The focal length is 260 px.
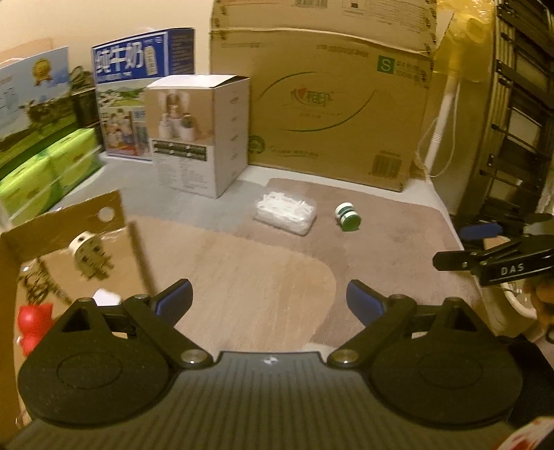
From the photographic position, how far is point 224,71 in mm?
411

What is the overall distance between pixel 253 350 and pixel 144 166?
430 millimetres

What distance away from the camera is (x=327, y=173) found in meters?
0.489

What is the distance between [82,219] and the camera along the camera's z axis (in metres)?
0.293

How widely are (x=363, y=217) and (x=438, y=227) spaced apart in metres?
0.150

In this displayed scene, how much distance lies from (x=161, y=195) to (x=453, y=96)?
92.9cm

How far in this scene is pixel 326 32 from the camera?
13.00 inches

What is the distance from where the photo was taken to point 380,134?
1.363ft

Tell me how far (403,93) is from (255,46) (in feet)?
0.869

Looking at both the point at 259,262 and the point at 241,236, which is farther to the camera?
the point at 241,236

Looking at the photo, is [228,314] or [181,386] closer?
[181,386]

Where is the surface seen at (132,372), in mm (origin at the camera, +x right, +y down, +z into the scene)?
(-34, 37, 48)

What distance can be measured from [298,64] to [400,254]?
13.45 inches

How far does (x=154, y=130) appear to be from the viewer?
14.59 inches

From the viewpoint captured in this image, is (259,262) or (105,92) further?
(105,92)

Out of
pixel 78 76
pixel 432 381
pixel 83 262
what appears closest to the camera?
pixel 432 381

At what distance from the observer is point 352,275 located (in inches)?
12.14

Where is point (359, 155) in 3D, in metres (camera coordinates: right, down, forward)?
(0.165, -0.119, 0.450)

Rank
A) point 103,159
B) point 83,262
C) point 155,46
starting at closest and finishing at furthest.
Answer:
point 83,262, point 155,46, point 103,159

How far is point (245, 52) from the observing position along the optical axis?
38.2 centimetres

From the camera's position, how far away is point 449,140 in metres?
0.759

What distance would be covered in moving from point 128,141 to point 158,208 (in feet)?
0.754

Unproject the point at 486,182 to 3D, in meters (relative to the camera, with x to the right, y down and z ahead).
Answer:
(0.857, -0.149, 0.758)
